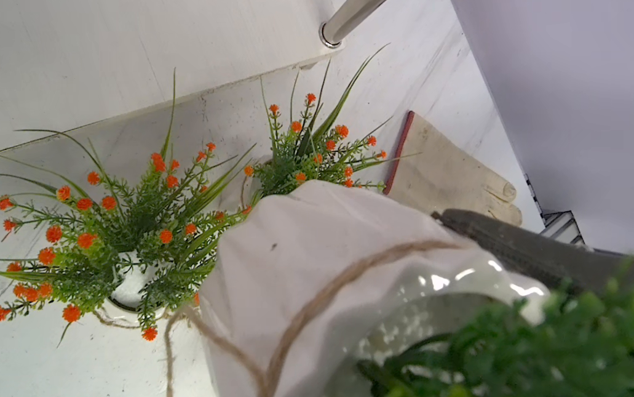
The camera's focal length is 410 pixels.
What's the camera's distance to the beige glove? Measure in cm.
About 63.0 cm.
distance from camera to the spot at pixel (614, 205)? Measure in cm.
About 70.1 cm.
